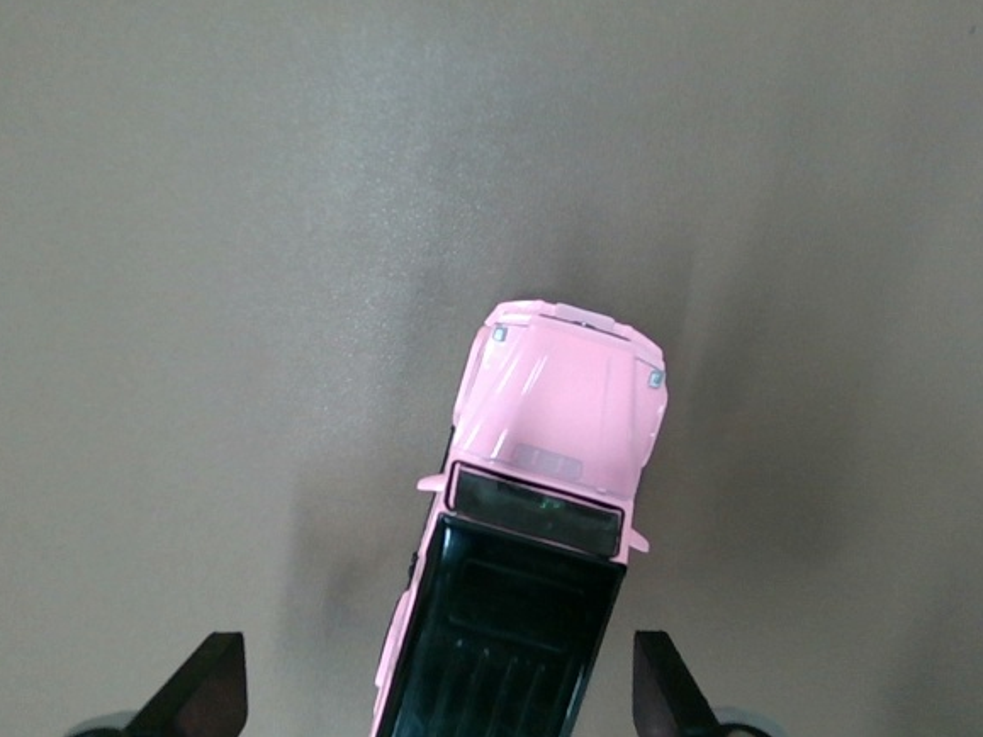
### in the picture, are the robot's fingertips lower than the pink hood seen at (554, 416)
yes

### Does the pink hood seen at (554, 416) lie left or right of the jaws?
right

